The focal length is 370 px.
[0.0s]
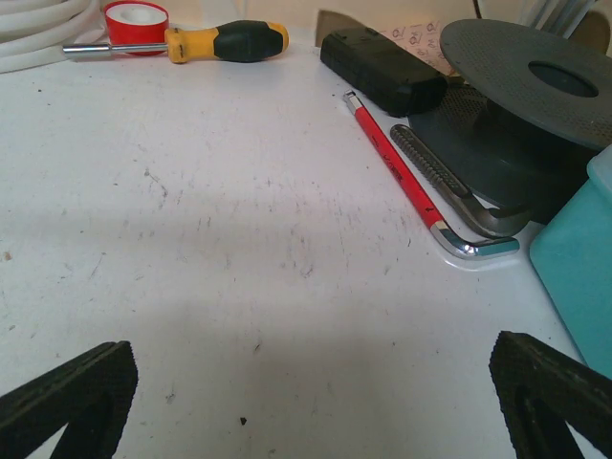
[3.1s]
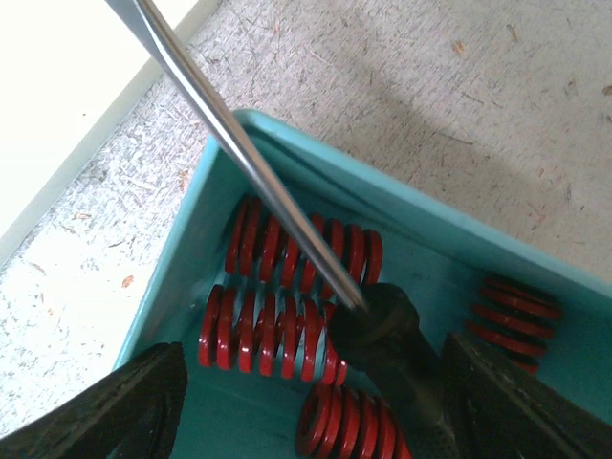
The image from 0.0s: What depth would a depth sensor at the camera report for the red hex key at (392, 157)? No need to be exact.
The camera is 28 centimeters from the red hex key at (392, 157).
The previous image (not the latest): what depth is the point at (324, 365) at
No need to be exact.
It's 17 centimeters away.
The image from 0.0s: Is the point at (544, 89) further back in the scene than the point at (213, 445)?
Yes.
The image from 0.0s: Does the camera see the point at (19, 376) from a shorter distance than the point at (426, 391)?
Yes.
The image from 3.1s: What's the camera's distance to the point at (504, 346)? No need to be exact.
The camera is 13 centimeters from the point at (504, 346).
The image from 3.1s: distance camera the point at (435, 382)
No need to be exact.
10 centimeters or so.
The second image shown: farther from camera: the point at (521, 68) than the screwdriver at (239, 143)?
Yes.
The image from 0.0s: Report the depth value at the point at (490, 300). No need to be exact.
21 centimeters, roughly.
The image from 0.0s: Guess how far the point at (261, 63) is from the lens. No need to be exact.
It's about 35 centimeters away.
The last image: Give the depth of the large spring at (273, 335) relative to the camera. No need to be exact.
I'd estimate 13 centimeters.
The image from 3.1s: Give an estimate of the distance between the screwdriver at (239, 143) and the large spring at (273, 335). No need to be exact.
About 8 centimeters, straight-line.
